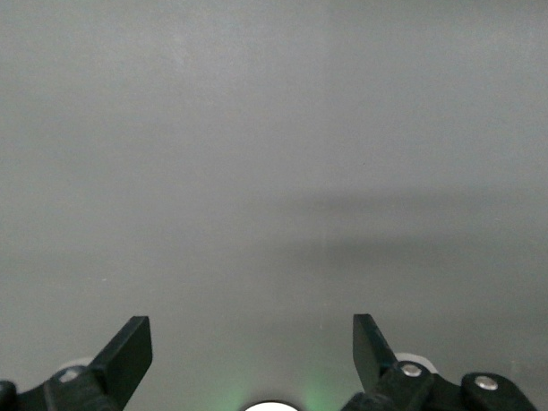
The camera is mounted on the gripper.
**Question:** Checking: how far is point 390,230 from my camera right now? No need to be exact.
**Answer:** Close to 571 millimetres.

**Question:** What depth does the camera see point 249,178 at? No need to be exact.
**Answer:** Somewhere near 552 millimetres.

**Question:** What depth would a depth sensor at the camera report for point 124,68? No need to be exact.
**Answer:** I'd say 511 millimetres.

**Question:** distance from camera to point 14,238? No need to be exact.
**Answer:** The camera is 585 millimetres from point 14,238.

**Question:** Can you tell how far point 261,134 is from the camera? No need to be exact.
**Answer:** The camera is 533 millimetres from point 261,134.

**Question:** From the viewpoint of this shot, is point 380,226 under 1000 millimetres away? (yes/no)
**Answer:** Yes

**Question:** Report the point-to-point distance between point 261,134 and point 14,238. No need to be exact.
**Answer:** The distance is about 454 millimetres.

